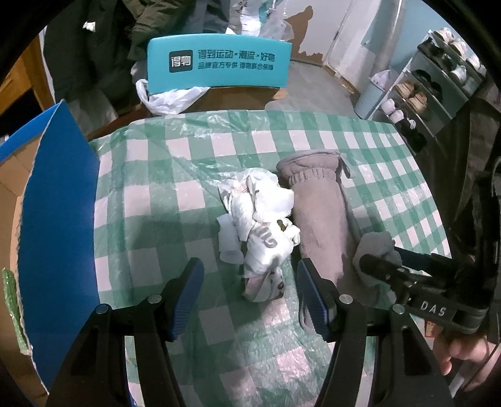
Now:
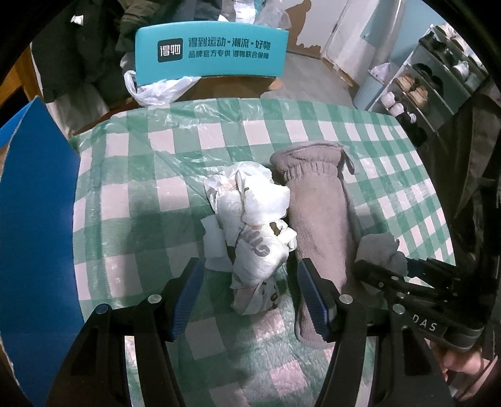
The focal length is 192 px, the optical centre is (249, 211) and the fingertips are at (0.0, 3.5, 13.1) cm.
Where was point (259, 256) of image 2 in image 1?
[268, 247]
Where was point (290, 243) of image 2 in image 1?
[294, 238]
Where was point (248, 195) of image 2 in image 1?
[258, 197]
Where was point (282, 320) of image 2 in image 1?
[288, 309]
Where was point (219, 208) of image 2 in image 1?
[233, 208]
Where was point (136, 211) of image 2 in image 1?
[156, 209]
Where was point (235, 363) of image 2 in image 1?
[245, 349]
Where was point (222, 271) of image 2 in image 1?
[235, 263]
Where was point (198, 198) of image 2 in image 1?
[212, 199]
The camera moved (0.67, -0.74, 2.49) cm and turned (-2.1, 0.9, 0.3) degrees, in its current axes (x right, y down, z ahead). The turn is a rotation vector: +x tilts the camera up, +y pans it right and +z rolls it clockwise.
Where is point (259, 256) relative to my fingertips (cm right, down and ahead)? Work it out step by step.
Match in image 1: (268, 247)
Lens distortion: small
With the camera's turn undone = (268, 247) rotated by (2.1, -0.9, -0.3) degrees = (265, 240)
Shift in y = 240 - 256 = -16 px
Pixels from centre = 240 - 211 = 29 px
Depth = (focal length * move down - pixels from centre * move ahead) / shift = (192 * (-0.74) - 29 * 2.49) / (-16) = (-142.08 - 72.21) / (-16) = -214.29 / (-16) = 13.4 cm
Right of the camera = (x - centre x) * depth / focal length = (259 - 249) * 13.4 / 192 = 0.7 cm
Down from the camera = (y - centre y) * depth / focal length = (256 - 211) * 13.4 / 192 = 3.1 cm
From the fingertips = (right, down, depth) - fingertips = (0.7, 3.1, 13.4) - (0.0, 3.5, 13.1) = (0.7, -0.4, 0.3) cm
Would closing now pinch that exact spot? yes
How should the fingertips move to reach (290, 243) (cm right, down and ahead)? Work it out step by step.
Match in image 1: (294, 238)
Lens distortion: small
With the camera's turn undone = (294, 238) rotated by (2.1, -0.9, -0.3) degrees = (291, 231)
Shift in y = 231 - 243 = -12 px
Pixels from centre = 231 - 211 = 20 px
Depth = (focal length * move down - pixels from centre * move ahead) / shift = (192 * (-0.74) - 20 * 2.49) / (-12) = (-142.08 - 49.8) / (-12) = -191.88 / (-12) = 16.0 cm
Right of the camera ~ 3.5 cm
Down from the camera ~ 2.8 cm
From the fingertips = (right, down, depth) - fingertips = (3.5, 2.8, 16.0) - (0.0, 3.5, 13.1) = (3.5, -0.7, 2.9) cm
Would closing now pinch that exact spot? no
